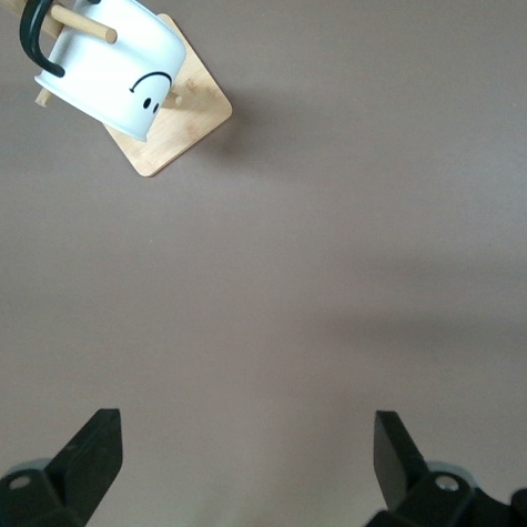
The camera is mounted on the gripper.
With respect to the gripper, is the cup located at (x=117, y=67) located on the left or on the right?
left

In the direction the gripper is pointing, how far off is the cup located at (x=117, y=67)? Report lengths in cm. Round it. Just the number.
16

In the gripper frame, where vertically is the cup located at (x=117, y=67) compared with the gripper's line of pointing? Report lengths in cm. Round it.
up 19

